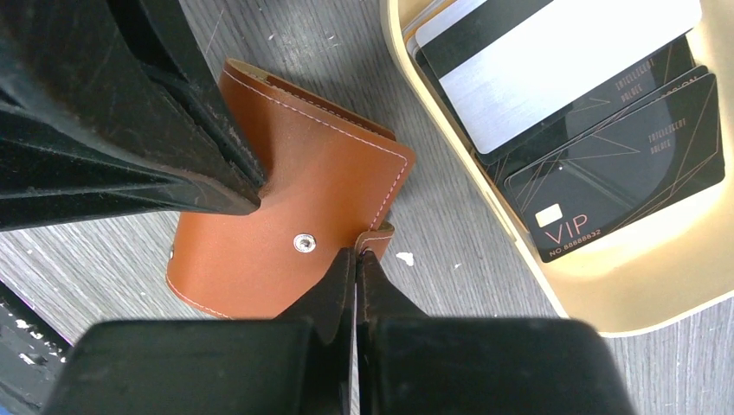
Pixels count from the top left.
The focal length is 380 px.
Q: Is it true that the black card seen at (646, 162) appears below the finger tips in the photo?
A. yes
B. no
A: B.
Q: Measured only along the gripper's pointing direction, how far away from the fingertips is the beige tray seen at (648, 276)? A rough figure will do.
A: 7 mm
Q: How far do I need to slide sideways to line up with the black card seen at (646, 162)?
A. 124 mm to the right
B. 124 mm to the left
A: A.
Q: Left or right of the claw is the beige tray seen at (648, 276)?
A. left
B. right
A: B.
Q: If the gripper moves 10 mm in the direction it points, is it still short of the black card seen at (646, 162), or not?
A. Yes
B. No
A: A.
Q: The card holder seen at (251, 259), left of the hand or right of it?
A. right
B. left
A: B.
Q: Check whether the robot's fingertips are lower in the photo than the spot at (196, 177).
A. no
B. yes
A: B.
